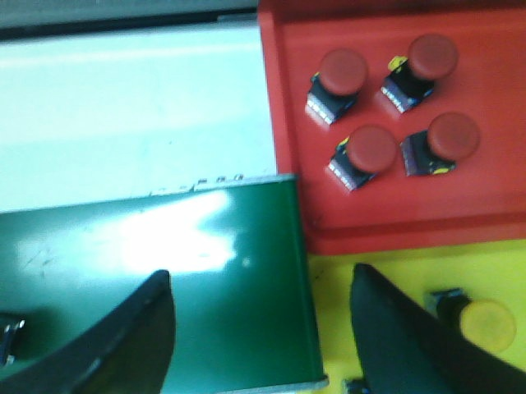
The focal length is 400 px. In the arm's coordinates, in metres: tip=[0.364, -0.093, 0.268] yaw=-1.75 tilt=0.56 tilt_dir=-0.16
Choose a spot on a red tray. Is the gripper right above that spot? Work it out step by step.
Red tray: pixel (475, 203)
Spot straight below the gripper: (271, 282)
Offset right in the image ~ 0.183 m
Offset up in the image ~ 0.066 m
Image right, in the arm's axes = (cos(yaw), sin(yaw)) = (cos(-1.75), sin(-1.75)) = (-0.178, -0.984)
Image up, in the arm's axes = (-sin(yaw), cos(yaw)) = (0.984, -0.178)
Move = offset right * image right + offset up * image up = 0.183 * (-0.178, -0.984) + 0.066 * (0.984, -0.178) = (0.032, -0.192) m
New position = tip + move = (0.364, -0.093) + (0.032, -0.192) = (0.396, -0.285) m
Distance to move = sqrt(0.032**2 + (-0.192)**2) = 0.195 m
Lined up (within 0.02 m)? 0.195 >= 0.02, so no
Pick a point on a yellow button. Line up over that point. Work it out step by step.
Yellow button: pixel (486, 320)
Spot straight below the gripper: (271, 282)
Offset right in the image ~ 0.147 m
Offset up in the image ~ -0.027 m
Image right, in the arm's axes = (cos(yaw), sin(yaw)) = (cos(-1.75), sin(-1.75)) = (-0.178, -0.984)
Image up, in the arm's axes = (-sin(yaw), cos(yaw)) = (0.984, -0.178)
Move = offset right * image right + offset up * image up = 0.147 * (-0.178, -0.984) + (-0.027) * (0.984, -0.178) = (-0.053, -0.140) m
New position = tip + move = (0.364, -0.093) + (-0.053, -0.140) = (0.311, -0.233) m
Distance to move = sqrt((-0.053)**2 + (-0.140)**2) = 0.150 m
Already lined up (within 0.02 m)? 0.150 >= 0.02, so no
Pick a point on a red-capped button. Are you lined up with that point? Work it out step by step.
Red-capped button: pixel (342, 67)
Spot straight below the gripper: (271, 282)
Offset right in the image ~ 0.057 m
Offset up in the image ~ 0.159 m
Image right, in the arm's axes = (cos(yaw), sin(yaw)) = (cos(-1.75), sin(-1.75)) = (-0.178, -0.984)
Image up, in the arm's axes = (-sin(yaw), cos(yaw)) = (0.984, -0.178)
Move = offset right * image right + offset up * image up = 0.057 * (-0.178, -0.984) + 0.159 * (0.984, -0.178) = (0.146, -0.084) m
New position = tip + move = (0.364, -0.093) + (0.146, -0.084) = (0.510, -0.177) m
Distance to move = sqrt(0.146**2 + (-0.084)**2) = 0.168 m
Lined up (within 0.02 m)? 0.168 >= 0.02, so no
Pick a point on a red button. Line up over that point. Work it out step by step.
Red button: pixel (371, 145)
Spot straight below the gripper: (271, 282)
Offset right in the image ~ 0.075 m
Offset up in the image ~ 0.097 m
Image right, in the arm's axes = (cos(yaw), sin(yaw)) = (cos(-1.75), sin(-1.75)) = (-0.178, -0.984)
Image up, in the arm's axes = (-sin(yaw), cos(yaw)) = (0.984, -0.178)
Move = offset right * image right + offset up * image up = 0.075 * (-0.178, -0.984) + 0.097 * (0.984, -0.178) = (0.082, -0.091) m
New position = tip + move = (0.364, -0.093) + (0.082, -0.091) = (0.446, -0.184) m
Distance to move = sqrt(0.082**2 + (-0.091)**2) = 0.122 m
Already lined up (within 0.02 m)? 0.122 >= 0.02, so no
